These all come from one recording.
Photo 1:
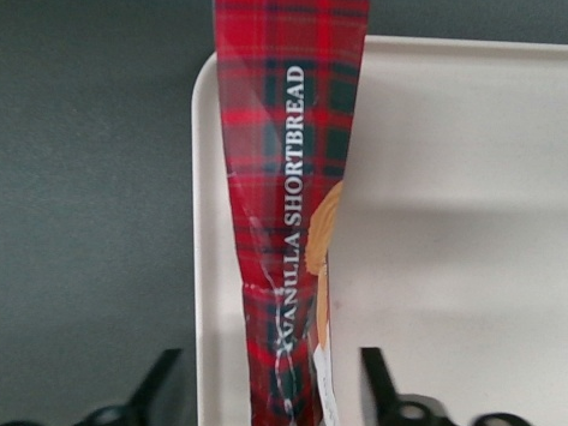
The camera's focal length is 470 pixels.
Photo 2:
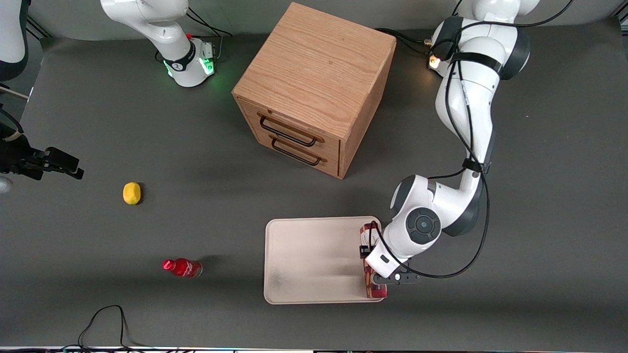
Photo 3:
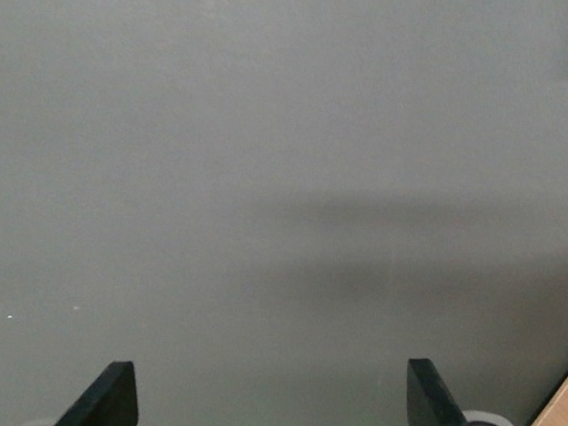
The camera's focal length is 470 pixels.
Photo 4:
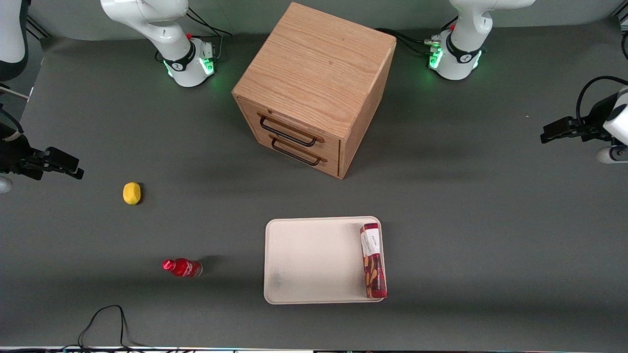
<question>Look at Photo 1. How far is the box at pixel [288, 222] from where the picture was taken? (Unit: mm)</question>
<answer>117</answer>
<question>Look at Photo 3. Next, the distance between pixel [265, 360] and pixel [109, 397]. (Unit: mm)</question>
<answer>482</answer>
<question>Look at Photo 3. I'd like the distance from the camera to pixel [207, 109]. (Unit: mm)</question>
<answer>508</answer>
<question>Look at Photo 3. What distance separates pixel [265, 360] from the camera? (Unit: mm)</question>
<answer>592</answer>
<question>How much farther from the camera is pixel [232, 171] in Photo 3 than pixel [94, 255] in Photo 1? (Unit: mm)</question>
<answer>301</answer>
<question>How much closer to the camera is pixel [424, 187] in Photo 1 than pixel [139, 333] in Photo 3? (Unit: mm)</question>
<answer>349</answer>
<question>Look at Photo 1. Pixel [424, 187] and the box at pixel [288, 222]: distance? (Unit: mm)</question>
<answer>138</answer>
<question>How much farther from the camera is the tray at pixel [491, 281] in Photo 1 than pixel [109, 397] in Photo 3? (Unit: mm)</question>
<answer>112</answer>
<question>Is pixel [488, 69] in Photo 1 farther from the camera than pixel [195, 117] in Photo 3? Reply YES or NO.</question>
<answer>NO</answer>
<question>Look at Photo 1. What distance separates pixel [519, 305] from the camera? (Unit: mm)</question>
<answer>245</answer>
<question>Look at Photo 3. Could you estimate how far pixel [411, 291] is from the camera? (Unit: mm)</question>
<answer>563</answer>
